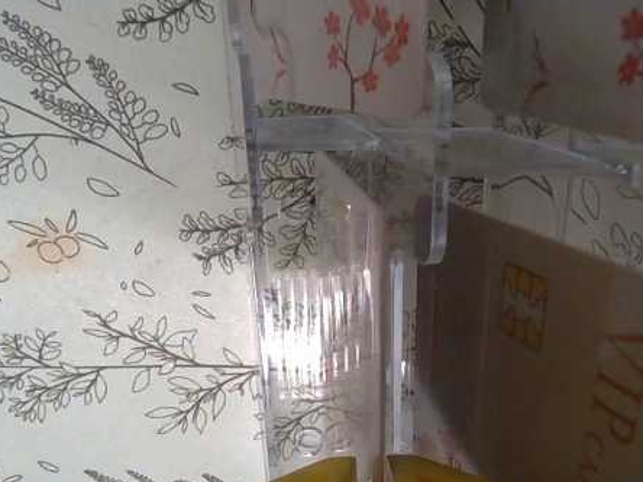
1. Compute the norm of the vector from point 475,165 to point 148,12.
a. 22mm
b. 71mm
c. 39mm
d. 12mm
b.
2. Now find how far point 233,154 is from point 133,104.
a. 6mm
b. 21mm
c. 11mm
b.
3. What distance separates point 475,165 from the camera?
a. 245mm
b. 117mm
b.
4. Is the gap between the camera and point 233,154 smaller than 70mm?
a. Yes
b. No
b.
